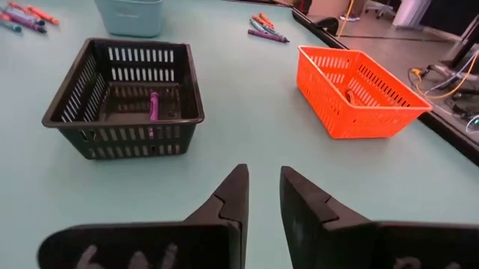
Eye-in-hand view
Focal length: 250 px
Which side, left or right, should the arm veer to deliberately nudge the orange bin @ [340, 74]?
right
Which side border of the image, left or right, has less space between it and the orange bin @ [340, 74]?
right
